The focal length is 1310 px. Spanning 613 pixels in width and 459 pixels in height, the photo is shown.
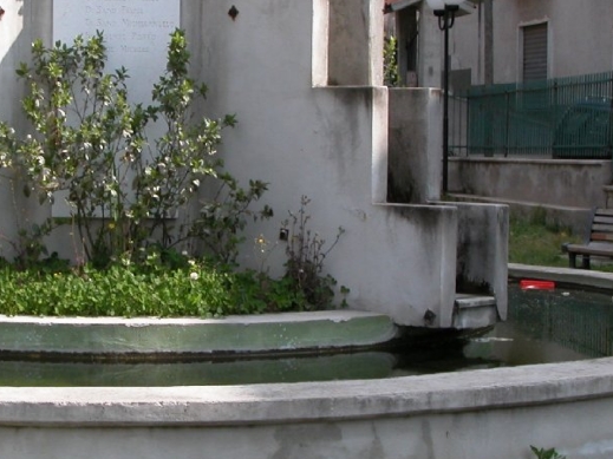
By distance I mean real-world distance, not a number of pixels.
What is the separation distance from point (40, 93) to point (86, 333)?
1.50 meters

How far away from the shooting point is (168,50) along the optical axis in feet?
23.0

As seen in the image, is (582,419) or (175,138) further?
(175,138)

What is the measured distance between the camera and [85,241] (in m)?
6.93

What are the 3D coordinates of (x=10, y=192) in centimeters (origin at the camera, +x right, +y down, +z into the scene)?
(-163, -20, 711)

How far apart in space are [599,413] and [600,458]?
7.3 inches

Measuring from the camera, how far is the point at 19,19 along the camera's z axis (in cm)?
707

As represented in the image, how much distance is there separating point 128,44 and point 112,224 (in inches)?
40.2

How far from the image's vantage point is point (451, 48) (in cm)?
3978

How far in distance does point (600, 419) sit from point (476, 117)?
23.7m

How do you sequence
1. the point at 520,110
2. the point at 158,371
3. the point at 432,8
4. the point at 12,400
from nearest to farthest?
the point at 12,400 → the point at 158,371 → the point at 432,8 → the point at 520,110

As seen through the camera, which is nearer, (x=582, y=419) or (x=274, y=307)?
(x=582, y=419)

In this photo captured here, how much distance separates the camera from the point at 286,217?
7.02 meters

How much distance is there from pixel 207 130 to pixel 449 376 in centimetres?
212

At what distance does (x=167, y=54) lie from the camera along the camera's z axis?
708cm

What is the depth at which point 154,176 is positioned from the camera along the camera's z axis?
6.70 m

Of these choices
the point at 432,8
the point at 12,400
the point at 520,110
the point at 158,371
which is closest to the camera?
the point at 12,400

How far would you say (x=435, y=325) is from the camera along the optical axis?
673 cm

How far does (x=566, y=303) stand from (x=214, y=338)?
3.35 m

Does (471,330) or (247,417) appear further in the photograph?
(471,330)

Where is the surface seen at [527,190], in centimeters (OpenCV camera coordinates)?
(378, -69, 2342)

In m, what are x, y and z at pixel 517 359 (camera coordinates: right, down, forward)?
(1.05, 0.65, 6.80)

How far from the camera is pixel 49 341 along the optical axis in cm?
602
